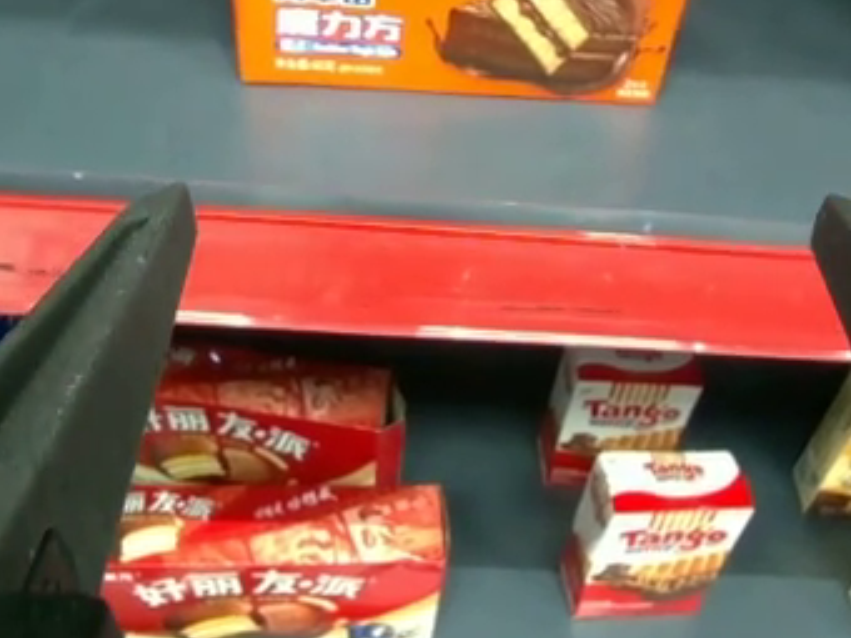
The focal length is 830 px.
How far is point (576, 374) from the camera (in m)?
0.594
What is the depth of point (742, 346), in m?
0.300
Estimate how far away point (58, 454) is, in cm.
7.8
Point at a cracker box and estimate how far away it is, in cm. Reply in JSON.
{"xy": [664, 506], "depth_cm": 51.3}
